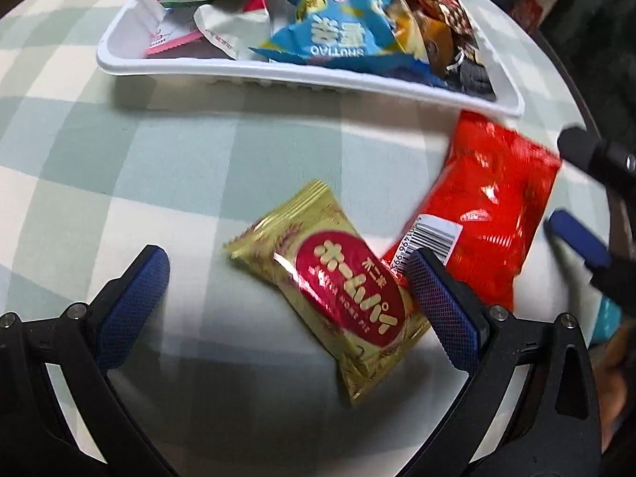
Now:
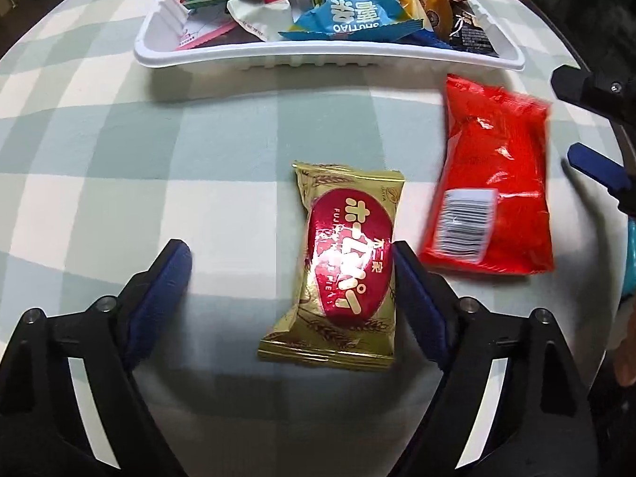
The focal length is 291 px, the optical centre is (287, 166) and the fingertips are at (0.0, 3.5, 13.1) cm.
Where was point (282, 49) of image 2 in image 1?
[247, 71]
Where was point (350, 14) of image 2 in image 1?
[333, 35]
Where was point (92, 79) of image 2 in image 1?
[62, 70]
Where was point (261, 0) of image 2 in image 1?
[239, 8]
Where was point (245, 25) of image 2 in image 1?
[212, 37]
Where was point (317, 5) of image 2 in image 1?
[299, 20]
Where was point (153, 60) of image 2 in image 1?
[111, 66]
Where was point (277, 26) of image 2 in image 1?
[249, 40]
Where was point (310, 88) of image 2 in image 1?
[277, 114]
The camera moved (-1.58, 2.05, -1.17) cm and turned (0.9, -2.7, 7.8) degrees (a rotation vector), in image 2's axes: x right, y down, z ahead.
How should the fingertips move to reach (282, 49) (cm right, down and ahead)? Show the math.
In image 1: (247, 71)
Lens distortion: small
Without the rotation = (247, 71) rotated by (-0.9, 2.7, -7.8) degrees = (249, 82)
Disparity in x = 249 - 282 = -33 px
Pixels from centre = 249 - 287 = -38 px
Depth = (focal length · move right - pixels from centre · move ahead) / disparity = (291 · (-1.58) - (-38) · (-1.17)) / (-33) = (-459.78 - 44.46) / (-33) = -504.24 / (-33) = 15.3 cm
Right of the camera ≈ -0.3 cm
Down from the camera ≈ -6.5 cm
From the fingertips = (right, down, depth) - fingertips = (-0.3, -6.5, 15.3) - (0.0, 3.5, 13.1) = (-0.3, -10.0, 2.2) cm
Between the fingers? no
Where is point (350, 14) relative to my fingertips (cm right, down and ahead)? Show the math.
In image 1: (333, 35)
Lens distortion: too large to triangulate
Depth ≈ 15.2 cm
Right of the camera ≈ 3.7 cm
Down from the camera ≈ -9.0 cm
From the fingertips = (right, down, depth) - fingertips = (3.7, -9.0, 15.2) - (0.0, 3.5, 13.1) = (3.7, -12.5, 2.1) cm
Between the fingers? no
